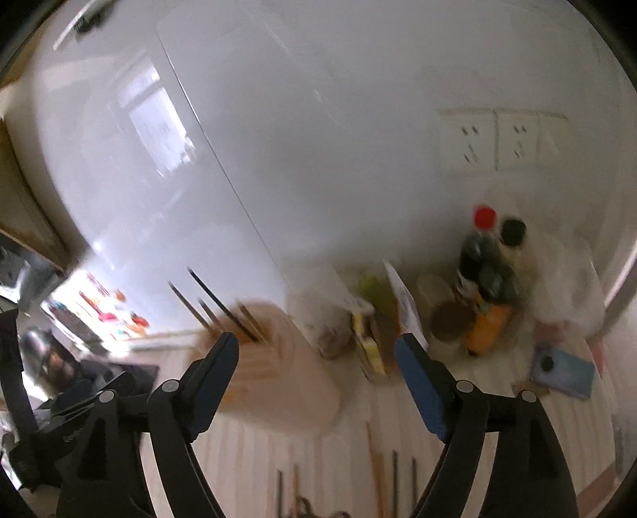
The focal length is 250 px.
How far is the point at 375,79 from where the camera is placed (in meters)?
0.178

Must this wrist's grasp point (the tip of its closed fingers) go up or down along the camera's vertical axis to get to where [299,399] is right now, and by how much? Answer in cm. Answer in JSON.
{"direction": "down", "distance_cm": 11.4}

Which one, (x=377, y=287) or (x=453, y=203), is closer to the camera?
(x=453, y=203)

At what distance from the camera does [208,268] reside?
0.357m

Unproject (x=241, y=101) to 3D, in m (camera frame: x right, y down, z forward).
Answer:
(-0.074, -0.167, 0.192)

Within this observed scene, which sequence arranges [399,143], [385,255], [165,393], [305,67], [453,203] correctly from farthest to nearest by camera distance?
[385,255]
[453,203]
[399,143]
[305,67]
[165,393]

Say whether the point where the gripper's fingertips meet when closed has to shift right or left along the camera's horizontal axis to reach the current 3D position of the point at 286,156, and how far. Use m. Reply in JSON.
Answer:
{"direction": "left", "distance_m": 0.033}

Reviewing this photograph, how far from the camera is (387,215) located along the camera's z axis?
29.1cm

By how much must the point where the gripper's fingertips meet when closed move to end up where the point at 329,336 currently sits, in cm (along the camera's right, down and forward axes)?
(2.1, 7.6, 28.3)

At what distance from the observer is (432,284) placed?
359mm

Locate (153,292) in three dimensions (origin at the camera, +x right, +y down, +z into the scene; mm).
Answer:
(-318, 43, 403)

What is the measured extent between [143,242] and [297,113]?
300 millimetres

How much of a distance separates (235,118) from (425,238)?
0.278 metres

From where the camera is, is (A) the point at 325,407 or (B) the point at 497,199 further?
(A) the point at 325,407

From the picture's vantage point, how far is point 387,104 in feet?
0.642

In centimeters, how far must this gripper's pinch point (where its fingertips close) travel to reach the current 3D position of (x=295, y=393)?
15.8

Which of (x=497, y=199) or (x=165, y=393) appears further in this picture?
(x=497, y=199)

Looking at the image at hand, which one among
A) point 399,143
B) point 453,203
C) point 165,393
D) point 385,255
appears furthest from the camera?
point 385,255

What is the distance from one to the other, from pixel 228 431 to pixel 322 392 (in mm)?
234

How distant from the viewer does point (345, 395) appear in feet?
1.221

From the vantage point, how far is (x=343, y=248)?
32.8 cm

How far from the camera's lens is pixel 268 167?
0.248m

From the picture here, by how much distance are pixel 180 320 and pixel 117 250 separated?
21.3cm

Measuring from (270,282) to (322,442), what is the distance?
0.275 meters

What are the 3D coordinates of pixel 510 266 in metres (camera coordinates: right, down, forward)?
(0.243, -0.005, 0.238)

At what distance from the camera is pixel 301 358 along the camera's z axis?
26.7cm
